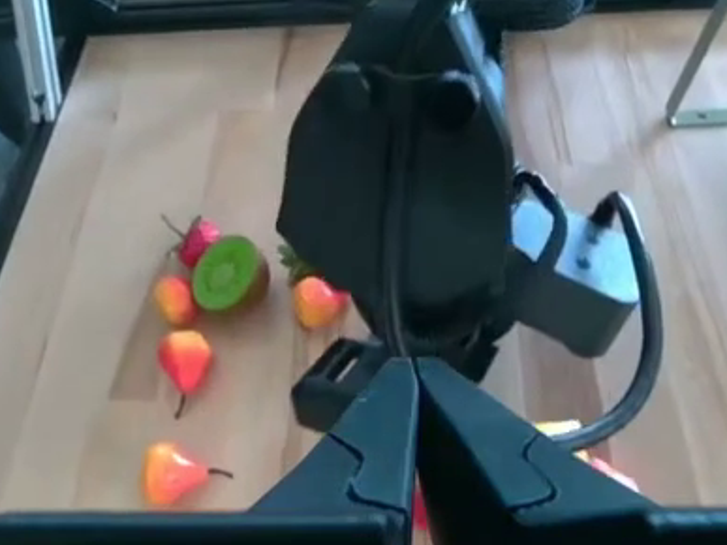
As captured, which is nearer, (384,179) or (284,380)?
(384,179)

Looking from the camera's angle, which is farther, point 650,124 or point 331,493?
point 650,124

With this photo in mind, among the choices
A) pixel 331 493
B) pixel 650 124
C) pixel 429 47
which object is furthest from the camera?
pixel 650 124

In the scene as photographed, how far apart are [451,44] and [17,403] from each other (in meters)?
0.359

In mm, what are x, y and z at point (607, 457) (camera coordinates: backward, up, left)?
(-340, -104, -137)

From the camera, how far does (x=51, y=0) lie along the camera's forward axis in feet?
1.710

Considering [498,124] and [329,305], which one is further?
[329,305]

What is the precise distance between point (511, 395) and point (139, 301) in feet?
0.822

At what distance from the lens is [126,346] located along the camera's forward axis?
1.290 feet

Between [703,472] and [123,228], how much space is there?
406mm

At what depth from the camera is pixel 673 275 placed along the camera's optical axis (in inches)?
15.63

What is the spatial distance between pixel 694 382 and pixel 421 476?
0.331 metres

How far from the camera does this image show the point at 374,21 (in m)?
0.140

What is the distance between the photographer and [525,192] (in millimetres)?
255

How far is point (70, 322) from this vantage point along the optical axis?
404mm

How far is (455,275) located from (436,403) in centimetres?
8.2

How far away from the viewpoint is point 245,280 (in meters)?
0.375

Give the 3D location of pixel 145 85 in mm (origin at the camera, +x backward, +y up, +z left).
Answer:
(-521, 161, 188)

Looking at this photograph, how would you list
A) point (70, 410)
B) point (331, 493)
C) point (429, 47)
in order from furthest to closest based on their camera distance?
point (70, 410)
point (429, 47)
point (331, 493)

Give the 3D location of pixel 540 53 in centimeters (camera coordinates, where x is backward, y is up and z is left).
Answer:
(-51.3, 18.5, -15.0)

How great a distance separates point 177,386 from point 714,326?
1.091 feet

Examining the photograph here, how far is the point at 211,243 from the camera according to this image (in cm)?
39.9

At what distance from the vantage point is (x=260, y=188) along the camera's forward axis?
1.494ft
